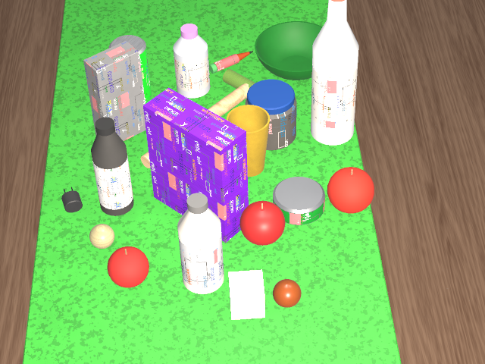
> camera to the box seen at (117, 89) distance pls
Roughly 1.81 m.
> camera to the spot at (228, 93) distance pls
Roughly 1.97 m.
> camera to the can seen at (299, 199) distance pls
Roughly 1.72 m.
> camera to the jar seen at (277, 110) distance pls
Roughly 1.80 m.
